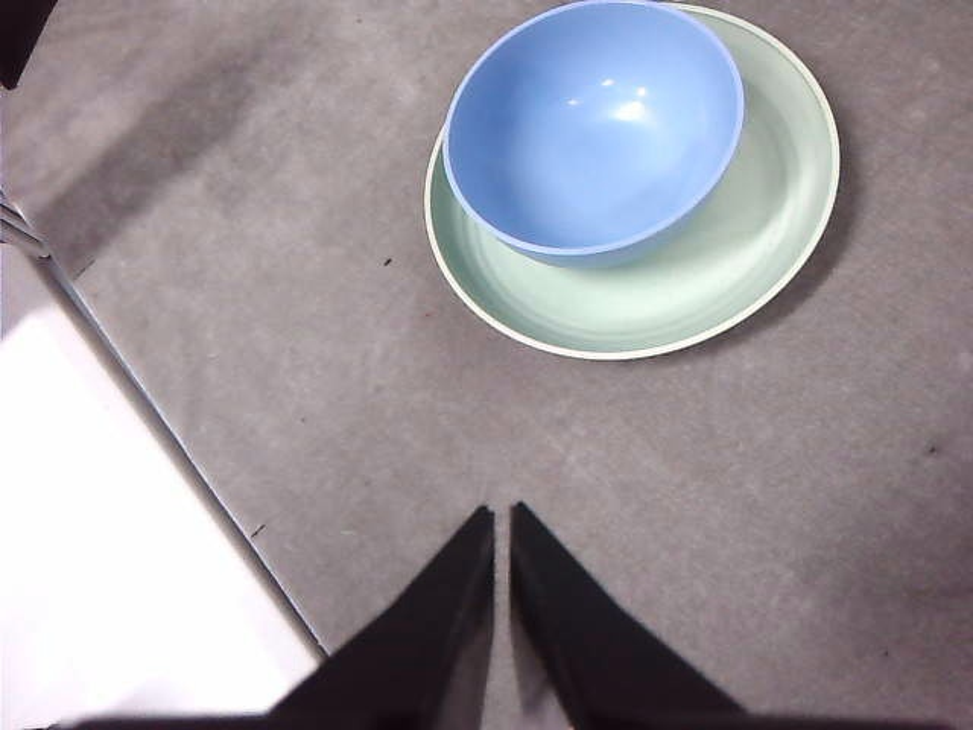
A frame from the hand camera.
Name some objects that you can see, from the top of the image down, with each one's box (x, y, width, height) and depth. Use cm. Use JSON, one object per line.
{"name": "blue bowl", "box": [444, 0, 299, 266], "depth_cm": 36.8}
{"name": "light green plate", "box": [426, 6, 413, 353], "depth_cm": 32.9}

